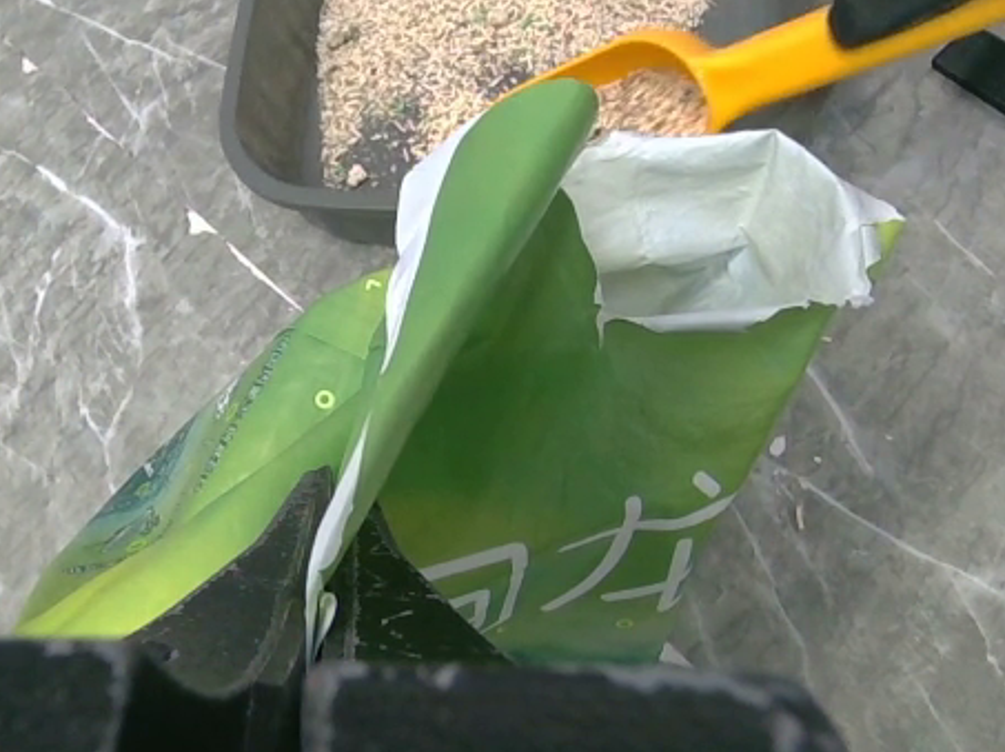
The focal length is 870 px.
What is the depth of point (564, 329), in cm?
15.4
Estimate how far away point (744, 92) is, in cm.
29.2
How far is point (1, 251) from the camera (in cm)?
48.8
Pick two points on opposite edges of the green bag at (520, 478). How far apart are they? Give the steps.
Actual size ≈ 10.6 cm
Endpoints: (325, 299), (671, 618)
Size in pixels = √((671 - 325)² + (618 - 299)²) = 471 px
